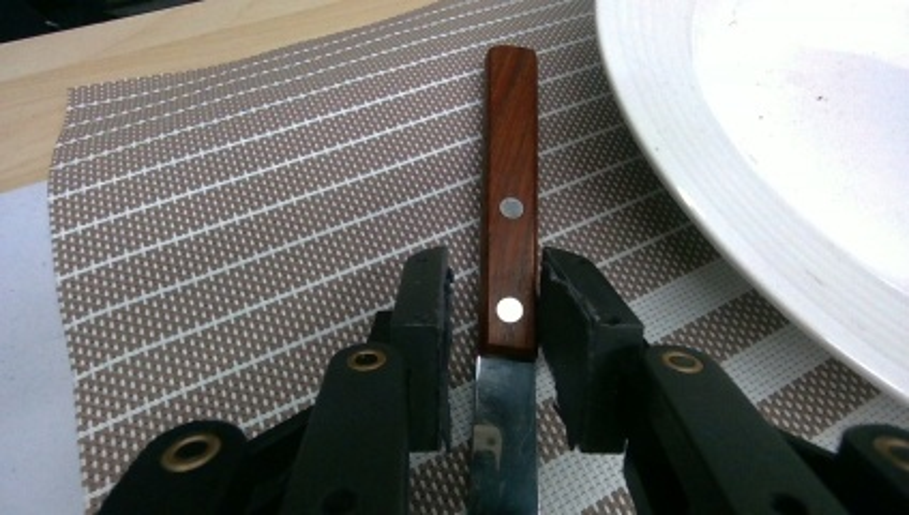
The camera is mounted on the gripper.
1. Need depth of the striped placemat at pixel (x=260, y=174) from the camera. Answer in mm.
Roughly 128 millimetres.
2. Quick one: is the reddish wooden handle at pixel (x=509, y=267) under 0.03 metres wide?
Yes.
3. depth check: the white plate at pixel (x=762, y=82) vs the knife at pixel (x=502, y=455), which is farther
The white plate.
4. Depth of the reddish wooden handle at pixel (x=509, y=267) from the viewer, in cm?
Roughly 9.5 centimetres.
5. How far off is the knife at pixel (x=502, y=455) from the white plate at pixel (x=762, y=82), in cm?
Roughly 14.0 centimetres.
